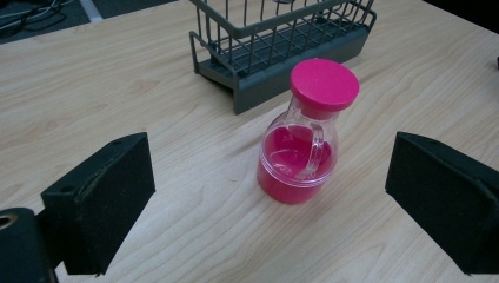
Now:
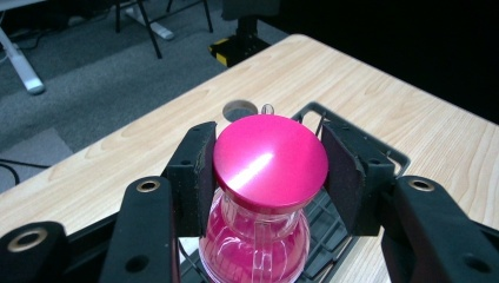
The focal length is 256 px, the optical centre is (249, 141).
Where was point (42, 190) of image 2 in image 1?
[149, 15]
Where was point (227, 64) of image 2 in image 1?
hidden
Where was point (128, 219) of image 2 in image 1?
on the gripper
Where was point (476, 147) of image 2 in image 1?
[461, 37]
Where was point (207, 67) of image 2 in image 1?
hidden
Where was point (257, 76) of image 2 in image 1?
out of view
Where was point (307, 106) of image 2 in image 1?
out of view
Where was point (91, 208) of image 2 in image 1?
[180, 26]
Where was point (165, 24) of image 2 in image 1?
out of view
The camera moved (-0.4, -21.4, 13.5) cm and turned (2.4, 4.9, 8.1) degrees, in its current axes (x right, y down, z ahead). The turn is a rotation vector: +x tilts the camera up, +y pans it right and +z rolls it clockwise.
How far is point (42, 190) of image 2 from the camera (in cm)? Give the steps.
In image 1: (149, 15)
Lens distortion: small
Corrected for the turn = (149, 15) rotated by (-2.4, -4.9, -8.1) degrees = (108, 40)
Shift in y = 40 - 190 = -150 px
Pixels from centre = 40 - 141 = -101 px
Depth = (focal length · move down - pixels from centre · move ahead) / shift = (256 · (-21.4) - (-101) · 13.5) / (-150) = (-5478.4 - (-1363.5)) / (-150) = -4114.9 / (-150) = 27.4 cm
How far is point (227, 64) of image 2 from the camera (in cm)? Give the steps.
In image 1: hidden, so can't triangulate
Estimated depth ≈ 146.9 cm
